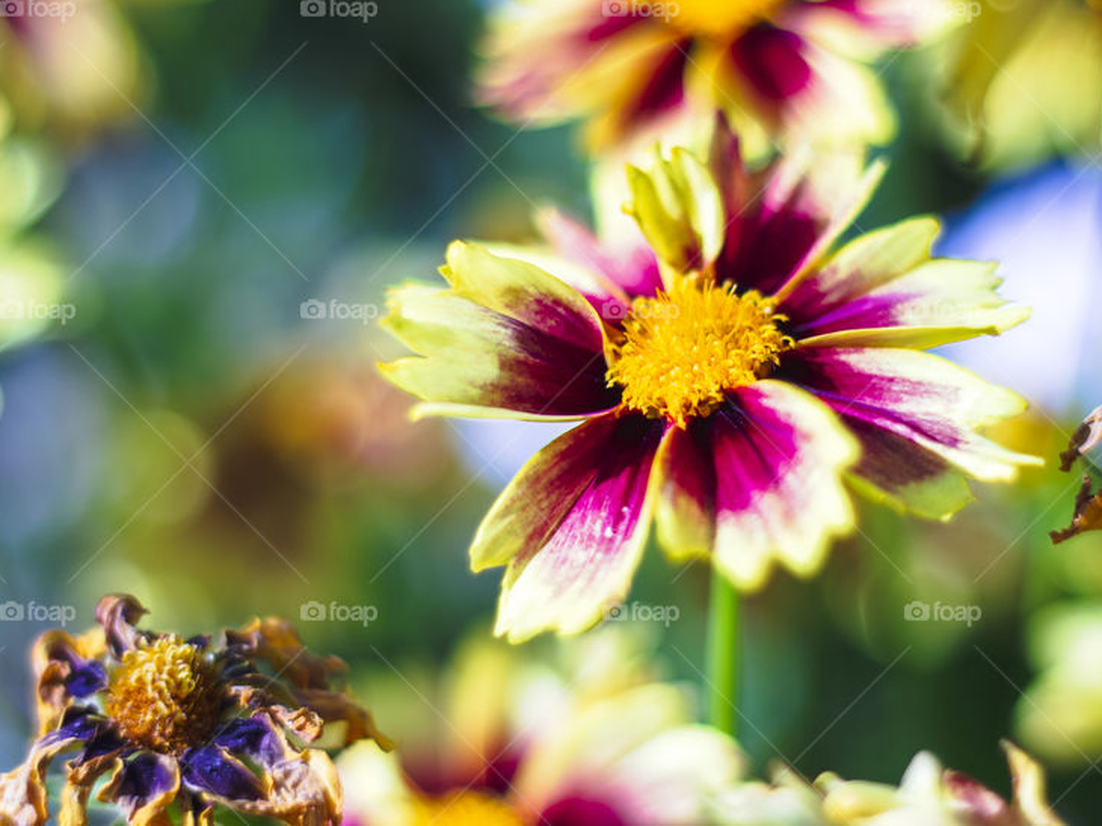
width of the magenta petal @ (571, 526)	1.1 cm
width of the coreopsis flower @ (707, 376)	4.7 cm
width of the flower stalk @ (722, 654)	0.2 cm
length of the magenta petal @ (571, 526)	1.9 cm
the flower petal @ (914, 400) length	2.1 cm
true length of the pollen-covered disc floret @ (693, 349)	1.5 cm
